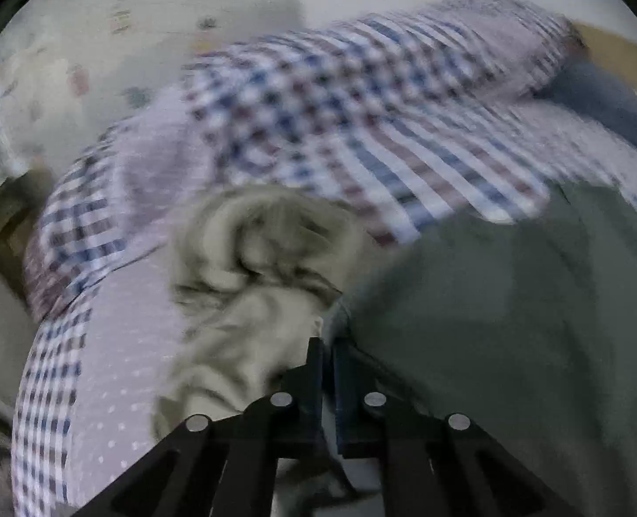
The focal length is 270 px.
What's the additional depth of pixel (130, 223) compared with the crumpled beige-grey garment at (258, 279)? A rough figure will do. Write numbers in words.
twenty centimetres
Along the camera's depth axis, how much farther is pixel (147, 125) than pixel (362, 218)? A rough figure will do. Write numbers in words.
eight centimetres
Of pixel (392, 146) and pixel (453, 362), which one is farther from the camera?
pixel (392, 146)
